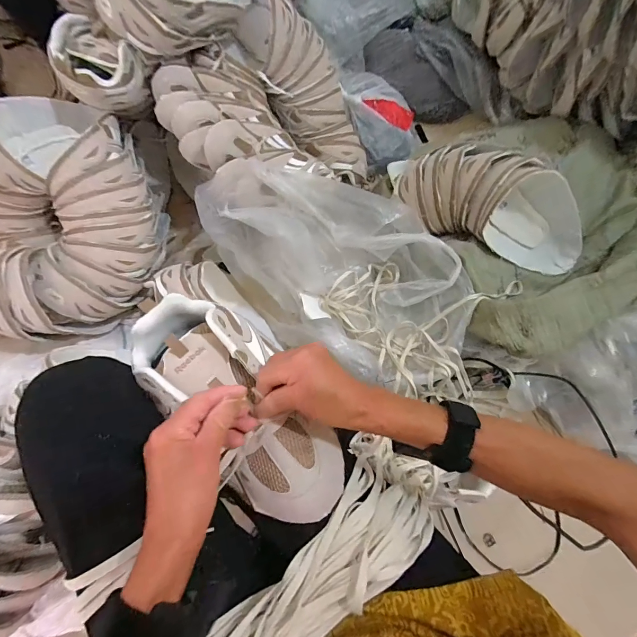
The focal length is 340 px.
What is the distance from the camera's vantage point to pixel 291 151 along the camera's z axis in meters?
0.692

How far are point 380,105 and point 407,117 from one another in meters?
0.076

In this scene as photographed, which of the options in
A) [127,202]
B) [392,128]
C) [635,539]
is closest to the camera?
[635,539]

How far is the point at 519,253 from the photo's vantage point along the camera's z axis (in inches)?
28.24

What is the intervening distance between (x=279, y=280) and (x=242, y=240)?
0.331ft

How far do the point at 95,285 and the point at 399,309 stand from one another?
568 mm

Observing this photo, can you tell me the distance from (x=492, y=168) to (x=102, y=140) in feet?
2.256

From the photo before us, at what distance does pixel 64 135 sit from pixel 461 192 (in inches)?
30.32

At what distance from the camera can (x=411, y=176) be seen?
2.157ft

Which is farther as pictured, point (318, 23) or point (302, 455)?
point (318, 23)

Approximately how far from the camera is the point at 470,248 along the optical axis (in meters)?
0.668

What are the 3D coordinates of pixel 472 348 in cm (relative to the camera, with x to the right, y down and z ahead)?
(30.1, 5.8, 67.1)

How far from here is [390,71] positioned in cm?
90.0

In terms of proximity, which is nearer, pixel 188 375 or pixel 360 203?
pixel 188 375

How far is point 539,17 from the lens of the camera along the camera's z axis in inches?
28.67

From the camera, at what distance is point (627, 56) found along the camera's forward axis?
24.18 inches

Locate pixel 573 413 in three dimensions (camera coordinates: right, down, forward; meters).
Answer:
(0.456, 0.169, 0.617)

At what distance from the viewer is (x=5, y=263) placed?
545 mm

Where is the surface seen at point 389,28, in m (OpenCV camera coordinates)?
(0.187, -0.766, 0.909)

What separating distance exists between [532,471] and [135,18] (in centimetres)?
83.0

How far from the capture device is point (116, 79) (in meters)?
0.611

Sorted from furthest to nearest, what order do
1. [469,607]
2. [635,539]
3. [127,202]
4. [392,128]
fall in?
1. [392,128]
2. [127,202]
3. [469,607]
4. [635,539]

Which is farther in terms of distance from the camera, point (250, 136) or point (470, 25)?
point (470, 25)
